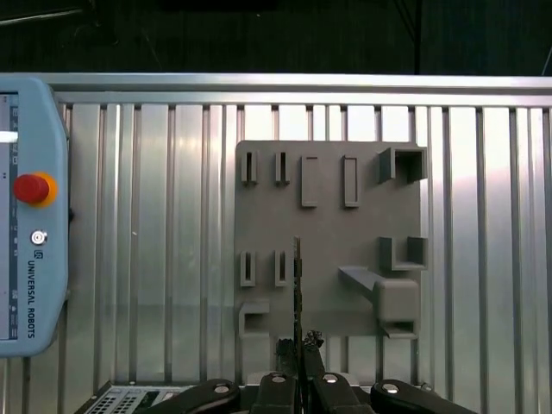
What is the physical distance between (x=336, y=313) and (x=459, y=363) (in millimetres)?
153

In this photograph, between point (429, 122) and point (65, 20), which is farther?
point (65, 20)

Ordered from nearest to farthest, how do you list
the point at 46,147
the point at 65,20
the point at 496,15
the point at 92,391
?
the point at 46,147, the point at 92,391, the point at 65,20, the point at 496,15

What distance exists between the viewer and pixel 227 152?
0.388m

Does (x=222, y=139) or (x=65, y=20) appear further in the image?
(x=65, y=20)

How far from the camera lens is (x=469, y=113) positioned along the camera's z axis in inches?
15.52

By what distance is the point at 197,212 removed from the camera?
1.264 feet

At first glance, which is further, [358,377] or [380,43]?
[380,43]

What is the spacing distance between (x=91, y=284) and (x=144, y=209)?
0.102m

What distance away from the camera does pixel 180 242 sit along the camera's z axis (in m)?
0.384

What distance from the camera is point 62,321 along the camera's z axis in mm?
379

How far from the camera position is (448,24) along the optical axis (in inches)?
47.35

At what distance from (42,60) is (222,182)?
1.158 meters

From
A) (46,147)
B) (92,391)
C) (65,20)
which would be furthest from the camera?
(65,20)

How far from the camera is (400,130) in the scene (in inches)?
15.44

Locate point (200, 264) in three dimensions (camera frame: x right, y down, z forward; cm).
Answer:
(-8.3, 5.9, 38.3)

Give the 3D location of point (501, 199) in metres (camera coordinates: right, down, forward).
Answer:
(0.262, -0.014, 0.391)

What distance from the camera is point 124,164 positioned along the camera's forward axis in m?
0.385

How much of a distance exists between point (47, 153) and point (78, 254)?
11.3 cm

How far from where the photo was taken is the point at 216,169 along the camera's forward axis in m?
0.387

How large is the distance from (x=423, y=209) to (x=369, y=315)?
13.5 cm

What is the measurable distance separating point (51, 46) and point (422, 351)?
55.20 inches

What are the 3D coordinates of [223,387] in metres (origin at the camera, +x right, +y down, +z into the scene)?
(-0.016, 0.055, 0.107)
